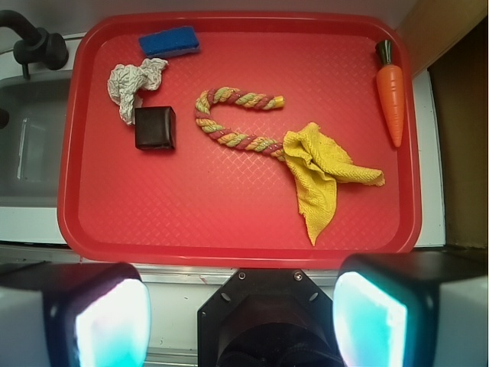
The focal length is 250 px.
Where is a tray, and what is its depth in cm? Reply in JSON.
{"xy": [230, 207], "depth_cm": 31.4}
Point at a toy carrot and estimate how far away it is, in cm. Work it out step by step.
Location: (392, 95)
Edges: (378, 94), (403, 92)
Size in the image = √((403 - 378)² + (94 - 92)²) = 25 px
Real size ≈ 2.9 cm
Distance from the camera = focal length · real size / size in the image = 250 · 2.9 / 25 = 29.0 cm
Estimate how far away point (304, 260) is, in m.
0.287
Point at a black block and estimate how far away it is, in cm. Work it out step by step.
Location: (154, 127)
Edges: (155, 107), (155, 149)
Size in the image = 149 - 107 = 42 px
Real size ≈ 5.0 cm
Distance from the camera = focal length · real size / size in the image = 250 · 5.0 / 42 = 29.8 cm
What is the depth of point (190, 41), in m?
0.320
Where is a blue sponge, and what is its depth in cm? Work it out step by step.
Location: (169, 42)
Edges: (141, 48), (197, 38)
Size in the image = √((197 - 141)² + (48 - 38)²) = 57 px
Real size ≈ 7.6 cm
Distance from the camera = focal length · real size / size in the image = 250 · 7.6 / 57 = 33.3 cm
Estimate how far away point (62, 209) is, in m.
0.301
